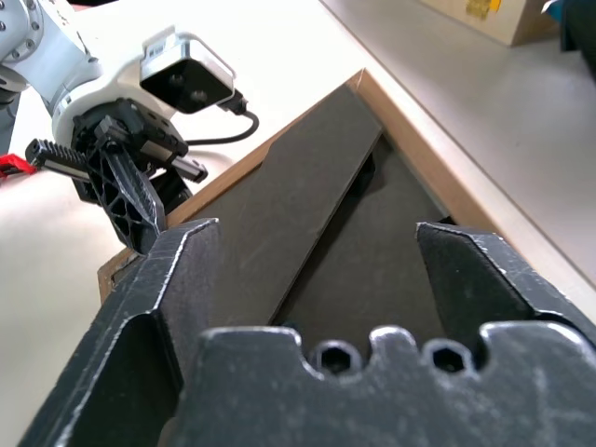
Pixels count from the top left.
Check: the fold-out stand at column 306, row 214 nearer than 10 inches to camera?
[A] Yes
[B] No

[A] Yes

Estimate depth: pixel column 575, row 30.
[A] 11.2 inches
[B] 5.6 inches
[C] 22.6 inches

[A] 11.2 inches

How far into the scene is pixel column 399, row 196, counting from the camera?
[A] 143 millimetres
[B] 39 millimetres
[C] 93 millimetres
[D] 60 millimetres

[A] 143 millimetres

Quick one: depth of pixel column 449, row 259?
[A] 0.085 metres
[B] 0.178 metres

[A] 0.085 metres

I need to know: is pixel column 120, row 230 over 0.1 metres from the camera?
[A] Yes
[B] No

[A] Yes

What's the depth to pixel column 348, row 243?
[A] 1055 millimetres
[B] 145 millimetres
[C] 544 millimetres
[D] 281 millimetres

[B] 145 millimetres

